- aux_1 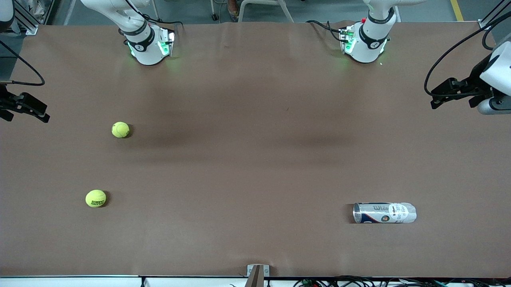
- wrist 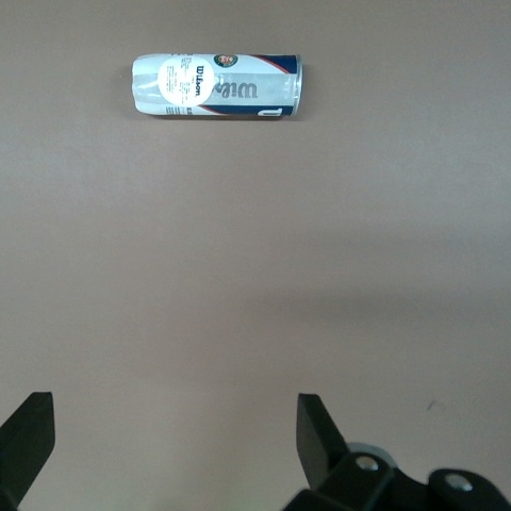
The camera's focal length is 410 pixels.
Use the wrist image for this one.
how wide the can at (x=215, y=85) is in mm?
My estimate is 70 millimetres.
